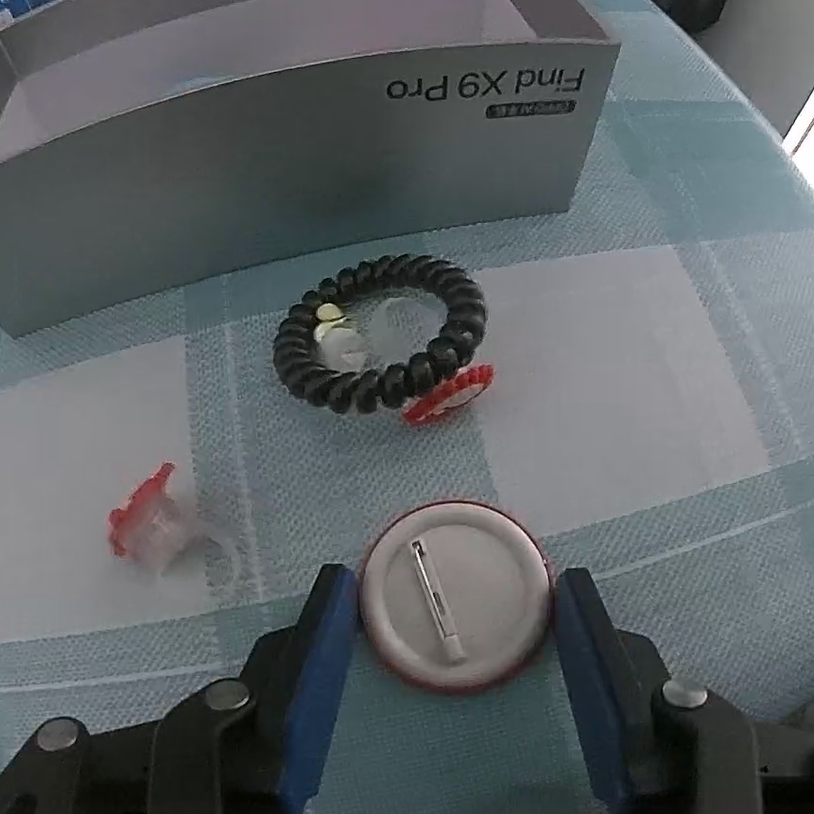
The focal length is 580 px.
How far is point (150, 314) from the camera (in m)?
0.148
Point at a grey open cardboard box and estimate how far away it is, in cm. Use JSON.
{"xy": [265, 178], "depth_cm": 12.4}
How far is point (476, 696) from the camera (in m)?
0.119
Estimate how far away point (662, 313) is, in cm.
15.6
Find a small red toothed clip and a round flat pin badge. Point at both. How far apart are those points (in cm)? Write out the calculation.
Small red toothed clip: at (451, 395), depth ≈ 12.4 cm
Round flat pin badge: at (451, 598), depth ≈ 11.9 cm
Gap across the image ≈ 4.3 cm
Depth gap = 12.4 − 11.9 = 0.5 cm
Distance = √(gap across the image² + depth gap²) = √(4.3² + 0.5²) = 4.3 cm
